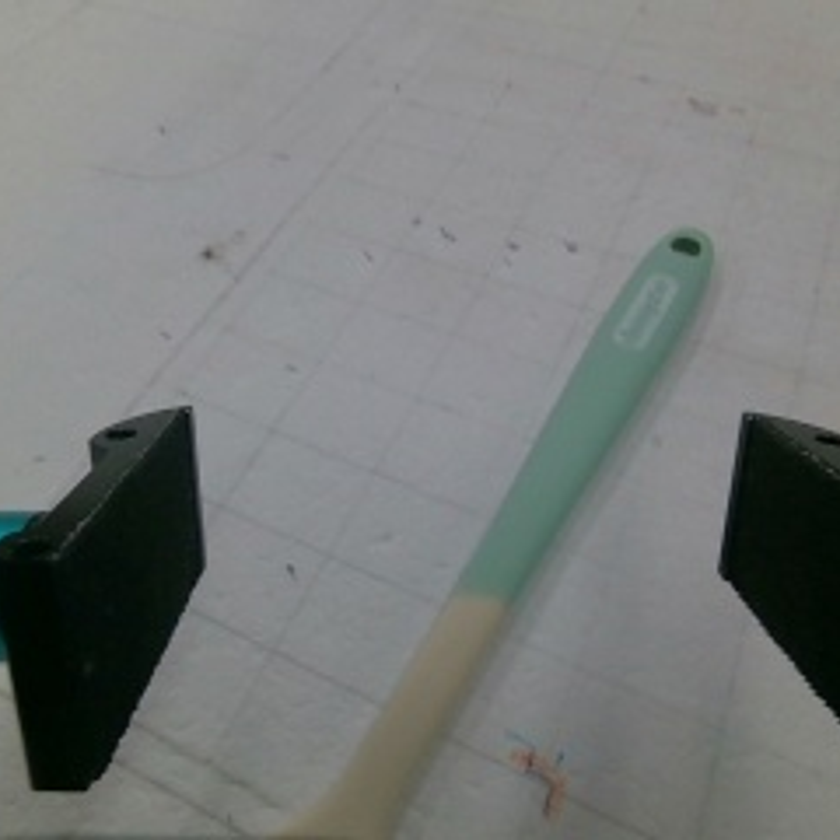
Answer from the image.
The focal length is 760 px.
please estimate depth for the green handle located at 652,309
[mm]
Approx. 173 millimetres.
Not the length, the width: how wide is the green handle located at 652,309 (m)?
Approx. 0.014 metres.
